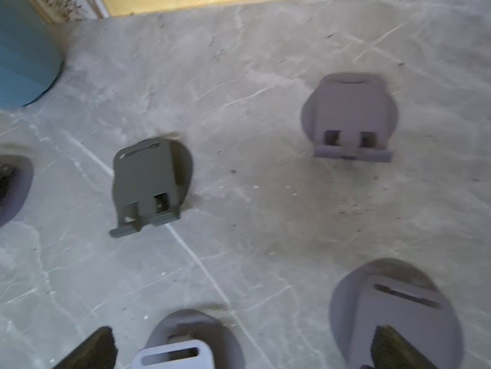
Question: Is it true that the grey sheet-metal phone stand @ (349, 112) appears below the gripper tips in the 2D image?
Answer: No.

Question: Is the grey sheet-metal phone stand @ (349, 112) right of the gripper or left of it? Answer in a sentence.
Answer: The lateral correction needed for the grey sheet-metal phone stand @ (349, 112) is to the right.

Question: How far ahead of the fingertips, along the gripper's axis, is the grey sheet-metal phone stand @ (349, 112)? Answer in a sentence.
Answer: Counting only the direction the gripper points, the grey sheet-metal phone stand @ (349, 112) is ahead of the jaw tips by 0.186 m.

